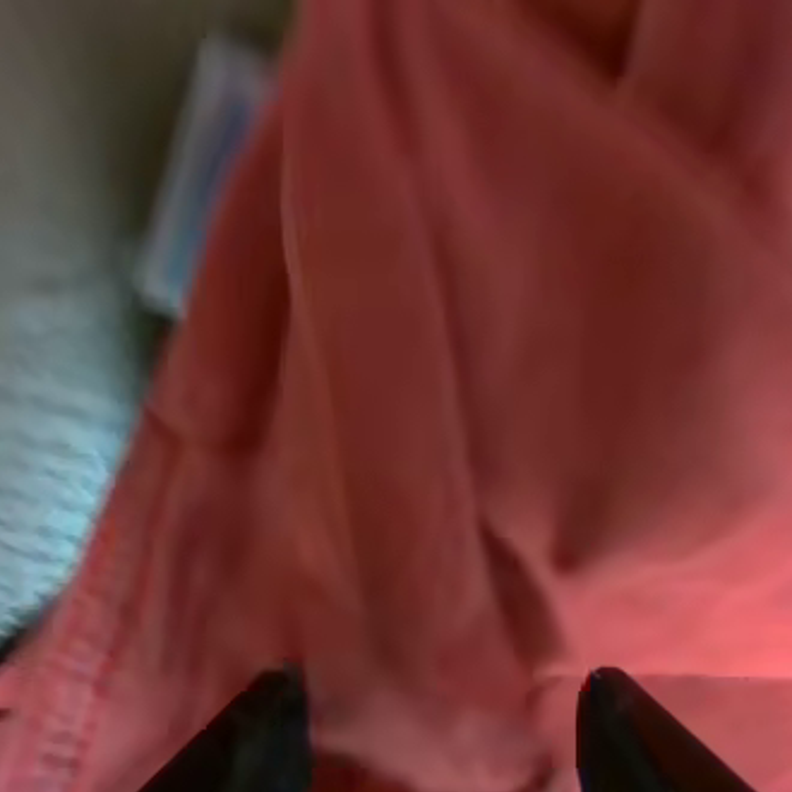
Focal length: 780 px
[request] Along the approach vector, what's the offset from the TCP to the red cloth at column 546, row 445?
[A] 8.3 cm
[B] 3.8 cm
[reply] B
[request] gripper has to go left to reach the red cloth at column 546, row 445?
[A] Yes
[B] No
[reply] B
